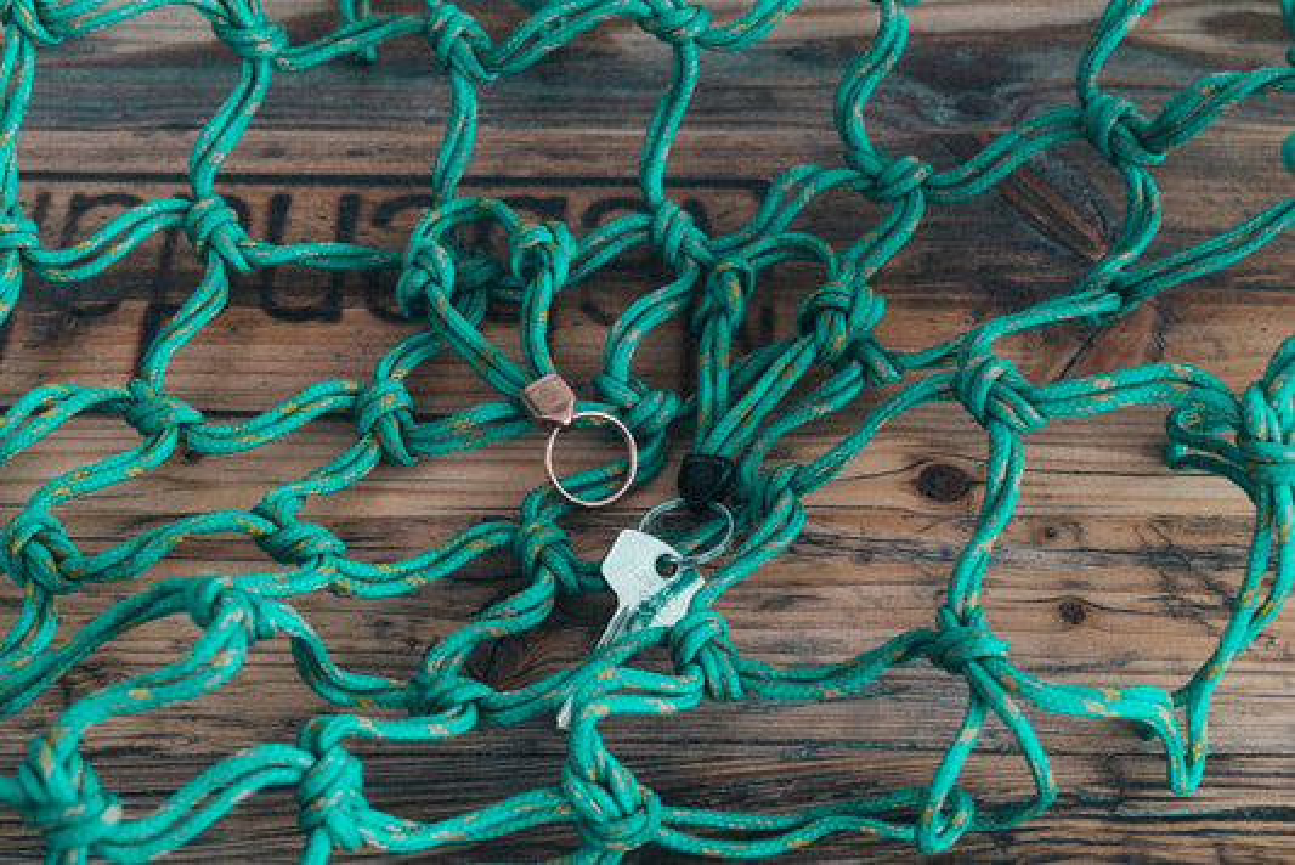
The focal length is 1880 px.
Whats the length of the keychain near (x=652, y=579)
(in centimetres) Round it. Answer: 7 centimetres.
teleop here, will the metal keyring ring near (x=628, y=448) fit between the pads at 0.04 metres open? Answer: Yes.
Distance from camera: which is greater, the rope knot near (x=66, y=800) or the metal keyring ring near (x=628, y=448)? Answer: The metal keyring ring.
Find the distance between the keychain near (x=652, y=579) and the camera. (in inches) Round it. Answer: 20 inches.
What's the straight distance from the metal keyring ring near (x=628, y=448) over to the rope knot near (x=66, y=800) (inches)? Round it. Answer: 7 inches.
